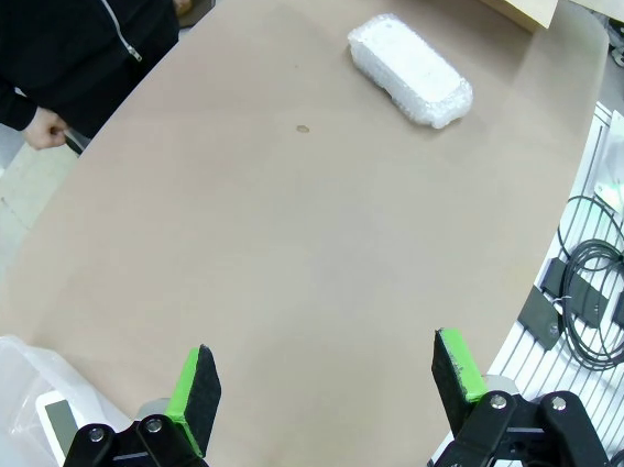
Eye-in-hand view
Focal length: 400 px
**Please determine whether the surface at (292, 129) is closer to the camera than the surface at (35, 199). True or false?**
true

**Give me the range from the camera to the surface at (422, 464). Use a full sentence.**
The estimated depth of the surface at (422, 464) from the camera is 16.1 inches.

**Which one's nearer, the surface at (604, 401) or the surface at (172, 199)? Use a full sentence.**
Depth-wise, of the surface at (604, 401) and the surface at (172, 199), the nearer is the surface at (172, 199).

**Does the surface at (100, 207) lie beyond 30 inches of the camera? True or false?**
false

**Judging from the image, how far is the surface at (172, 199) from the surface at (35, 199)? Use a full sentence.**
The distance of the surface at (172, 199) from the surface at (35, 199) is about 53.2 inches.

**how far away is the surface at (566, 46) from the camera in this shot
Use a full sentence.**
The camera sees the surface at (566, 46) at a depth of 21.3 inches.

